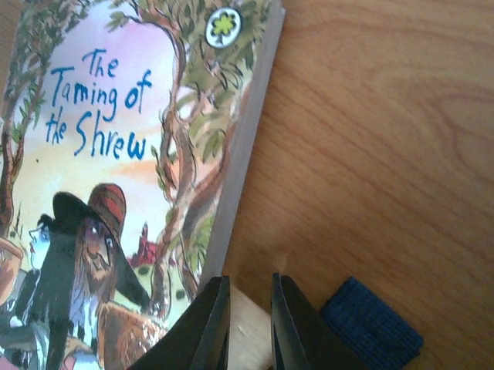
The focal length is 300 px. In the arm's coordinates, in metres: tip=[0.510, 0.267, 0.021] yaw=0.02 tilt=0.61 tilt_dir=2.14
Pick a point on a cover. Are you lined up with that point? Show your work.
Cover: at (127, 90)
Going straight down, the gripper lands at: (256, 287)
Gap right in the picture: about -0.049 m
Gap up in the picture: about 0.071 m
Picture right, in the arm's axes = (cos(yaw), sin(yaw)) = (cos(0.02), sin(0.02)) = (1.000, 0.020)
Picture up, in the arm's axes = (-sin(yaw), cos(yaw)) = (-0.020, 1.000)
Move = gap right * picture right + gap up * picture up = -0.049 * (1.000, 0.020) + 0.071 * (-0.020, 1.000) = (-0.050, 0.070) m
New position = tip + move = (0.510, 0.267) + (-0.050, 0.070) = (0.460, 0.337) m
Length of the move = sqrt((-0.050)^2 + 0.070^2) = 0.086 m
Lined up (within 0.02 m)? 0.086 >= 0.02, so no
